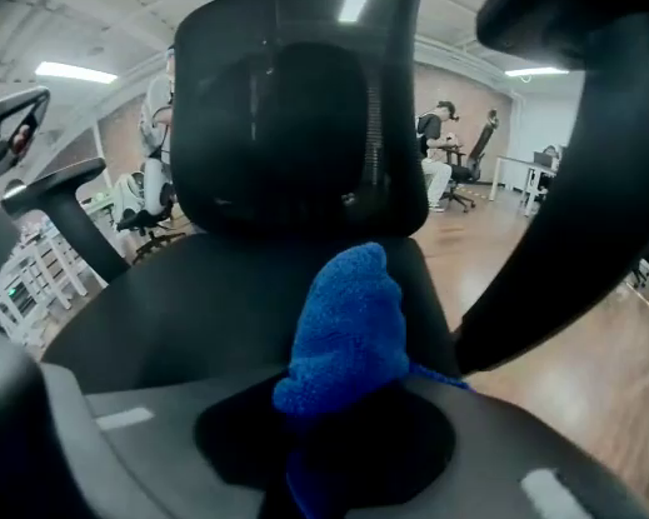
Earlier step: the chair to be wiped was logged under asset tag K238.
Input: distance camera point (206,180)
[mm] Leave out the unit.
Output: 305
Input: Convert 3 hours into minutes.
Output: 180 minutes
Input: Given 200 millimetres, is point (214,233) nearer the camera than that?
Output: no
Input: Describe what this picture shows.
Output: A wide-angle view of a black office chair with a fluffy blue cloth held in front of it, in a room with a wooden floor where people sit on other chairs in the background.
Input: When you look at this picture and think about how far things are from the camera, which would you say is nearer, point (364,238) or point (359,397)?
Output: point (359,397)
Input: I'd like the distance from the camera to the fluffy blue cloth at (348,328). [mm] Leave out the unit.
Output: 75
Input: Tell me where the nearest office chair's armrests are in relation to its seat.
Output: The armrests are on either side of the seat, raised above it.
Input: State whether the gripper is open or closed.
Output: Closed, holding fabric
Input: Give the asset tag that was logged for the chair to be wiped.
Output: K238
